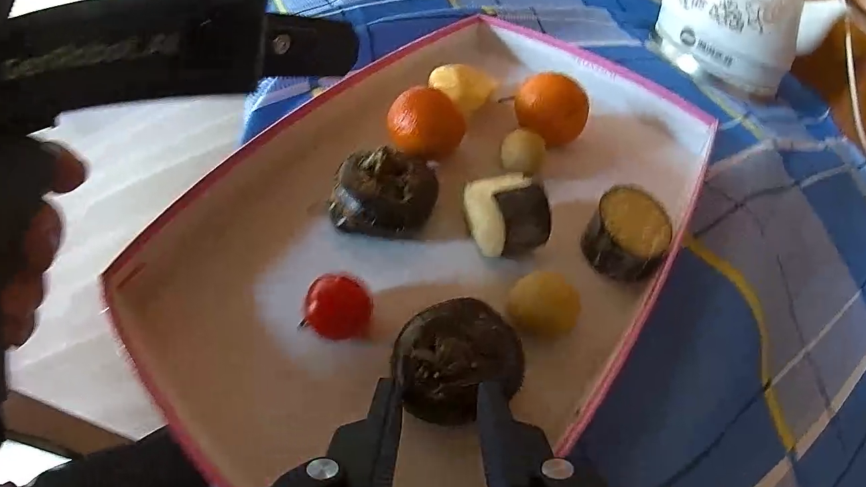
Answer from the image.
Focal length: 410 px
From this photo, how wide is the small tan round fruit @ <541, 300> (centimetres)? 2.7 centimetres
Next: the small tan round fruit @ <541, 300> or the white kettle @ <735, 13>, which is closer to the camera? the small tan round fruit
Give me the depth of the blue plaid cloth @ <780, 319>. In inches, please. 6.5 inches
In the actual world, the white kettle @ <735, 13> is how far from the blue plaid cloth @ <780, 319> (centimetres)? 26.5 centimetres
